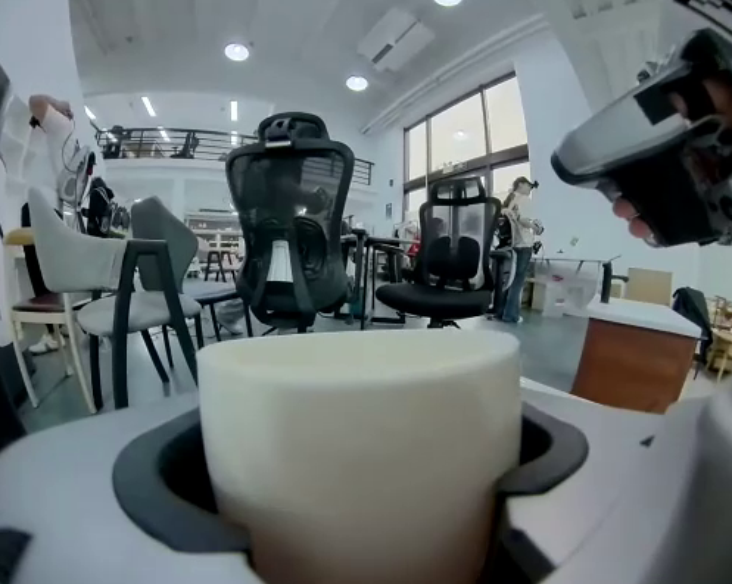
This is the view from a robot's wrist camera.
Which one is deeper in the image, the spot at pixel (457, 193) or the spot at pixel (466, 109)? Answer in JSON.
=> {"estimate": "spot at pixel (466, 109)"}
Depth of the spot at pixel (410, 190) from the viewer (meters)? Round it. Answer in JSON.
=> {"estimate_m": 5.2}
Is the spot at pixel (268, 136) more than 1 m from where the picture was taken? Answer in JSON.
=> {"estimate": false}
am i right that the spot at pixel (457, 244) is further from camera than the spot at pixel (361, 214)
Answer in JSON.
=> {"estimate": false}
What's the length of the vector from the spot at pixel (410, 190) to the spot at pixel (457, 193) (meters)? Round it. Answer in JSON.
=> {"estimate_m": 4.4}
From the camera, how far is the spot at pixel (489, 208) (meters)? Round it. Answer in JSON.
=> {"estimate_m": 1.1}
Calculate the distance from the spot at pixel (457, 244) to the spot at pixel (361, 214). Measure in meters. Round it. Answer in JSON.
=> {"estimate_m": 5.2}
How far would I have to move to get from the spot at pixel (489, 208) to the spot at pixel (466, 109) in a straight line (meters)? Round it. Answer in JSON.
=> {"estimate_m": 4.4}
